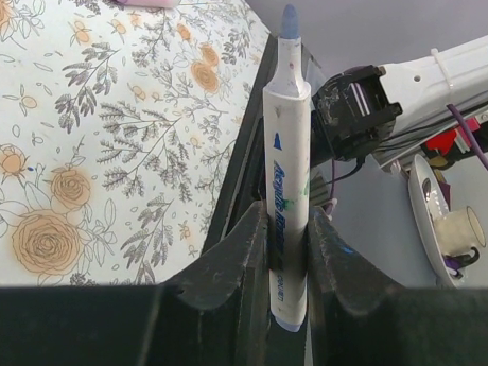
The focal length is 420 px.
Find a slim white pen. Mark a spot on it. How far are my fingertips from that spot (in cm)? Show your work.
Where the fingertips would meet: at (288, 212), depth: about 14.9 cm
Slim white pen: at (286, 109), depth: about 10.5 cm
Ahead = object depth - fingertip depth = 10.5 - 14.9 = -4.4 cm
Right of the fingertips: about 0.0 cm
Down from the fingertips: about -3.1 cm
Total distance = sqrt(ahead^2 + right^2 + down^2) = sqrt((-4.4)^2 + 0.0^2 + (-3.1)^2) = 5.4 cm
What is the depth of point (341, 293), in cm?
7.1
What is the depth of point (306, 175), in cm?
11.7
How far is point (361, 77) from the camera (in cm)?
43.9
